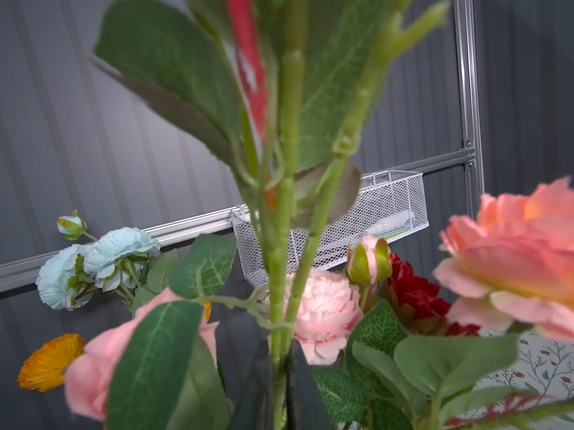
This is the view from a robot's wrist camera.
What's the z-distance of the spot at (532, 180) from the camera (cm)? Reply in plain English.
Measured from the camera, the spot at (532, 180) is 67.3 cm away.
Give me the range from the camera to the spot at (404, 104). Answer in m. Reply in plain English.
The spot at (404, 104) appears at a camera distance of 0.634 m.
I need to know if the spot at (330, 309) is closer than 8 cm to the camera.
No
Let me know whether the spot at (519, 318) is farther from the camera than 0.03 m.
Yes
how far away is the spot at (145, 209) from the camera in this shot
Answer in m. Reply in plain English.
The camera is separated from the spot at (145, 209) by 0.385 m.
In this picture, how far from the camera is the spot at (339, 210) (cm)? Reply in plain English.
The spot at (339, 210) sits 8.4 cm from the camera.
